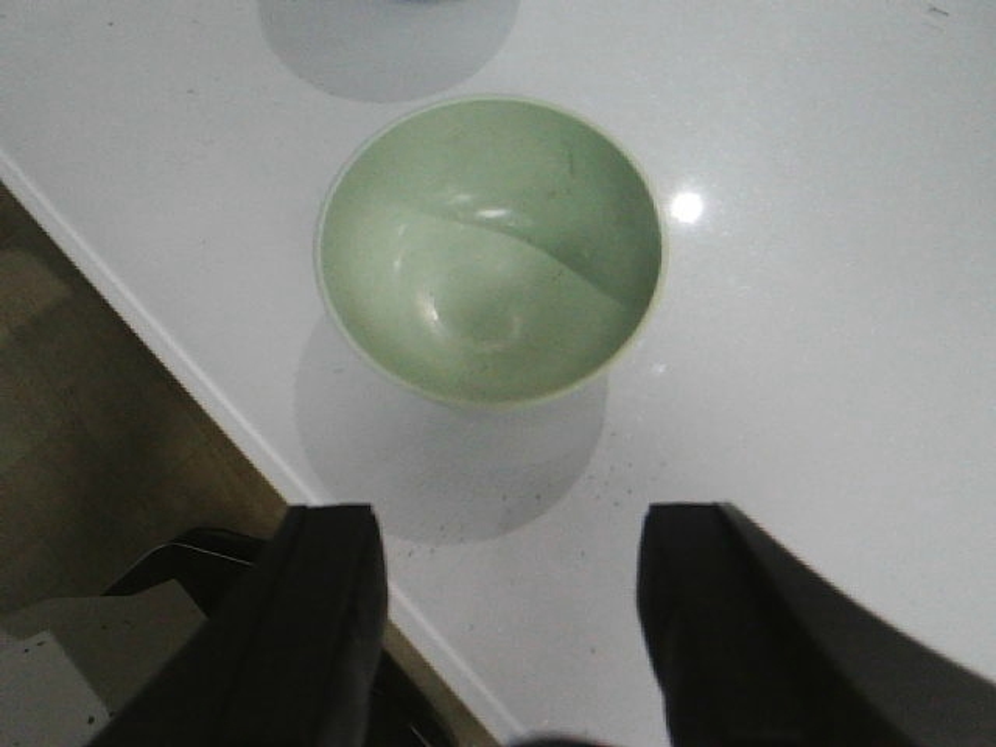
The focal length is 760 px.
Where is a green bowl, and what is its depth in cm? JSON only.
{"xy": [489, 256], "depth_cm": 33.4}
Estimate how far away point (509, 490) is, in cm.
31.9
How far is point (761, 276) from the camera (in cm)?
35.0
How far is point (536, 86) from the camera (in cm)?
38.6
